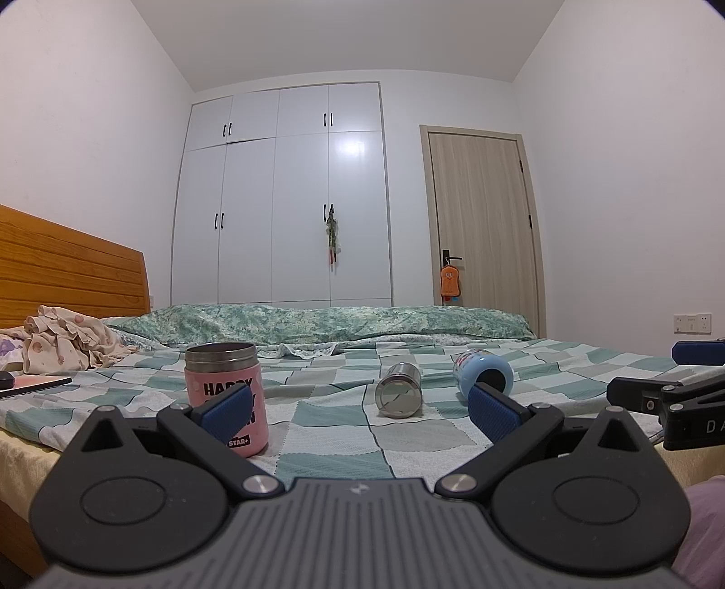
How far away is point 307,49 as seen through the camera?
225.7 cm

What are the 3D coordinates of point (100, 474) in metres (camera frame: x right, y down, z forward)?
(-0.057, 0.037, 0.050)

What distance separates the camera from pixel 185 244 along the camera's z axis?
2456mm

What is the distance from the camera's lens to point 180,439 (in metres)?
0.073

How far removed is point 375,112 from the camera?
2530 millimetres

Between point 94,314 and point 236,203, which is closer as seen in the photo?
point 94,314

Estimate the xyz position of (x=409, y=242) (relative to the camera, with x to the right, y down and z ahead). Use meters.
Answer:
(0.347, -0.445, 2.469)

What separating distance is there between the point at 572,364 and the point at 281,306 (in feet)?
6.873

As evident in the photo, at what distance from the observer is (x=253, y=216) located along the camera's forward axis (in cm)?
246.9

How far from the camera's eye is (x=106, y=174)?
1538 mm

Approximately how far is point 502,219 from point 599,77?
4.600 ft

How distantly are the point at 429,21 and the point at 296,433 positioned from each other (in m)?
2.919

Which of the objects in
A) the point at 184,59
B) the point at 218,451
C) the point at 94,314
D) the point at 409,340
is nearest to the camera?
the point at 218,451

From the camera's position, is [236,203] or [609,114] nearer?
[609,114]

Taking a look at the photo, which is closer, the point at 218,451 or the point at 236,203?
the point at 218,451

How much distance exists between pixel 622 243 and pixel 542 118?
53.21 inches

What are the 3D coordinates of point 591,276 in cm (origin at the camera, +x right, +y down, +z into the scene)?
(153.4, -17.8, 189.4)

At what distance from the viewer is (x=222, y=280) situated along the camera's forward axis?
244.1 centimetres

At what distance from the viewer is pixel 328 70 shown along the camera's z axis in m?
2.557

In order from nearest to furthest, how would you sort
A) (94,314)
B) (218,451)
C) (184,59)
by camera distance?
(218,451)
(94,314)
(184,59)

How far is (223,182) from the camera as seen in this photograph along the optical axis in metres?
2.484

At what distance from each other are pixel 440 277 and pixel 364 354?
154.7 cm

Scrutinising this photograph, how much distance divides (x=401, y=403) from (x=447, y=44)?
3.004 metres
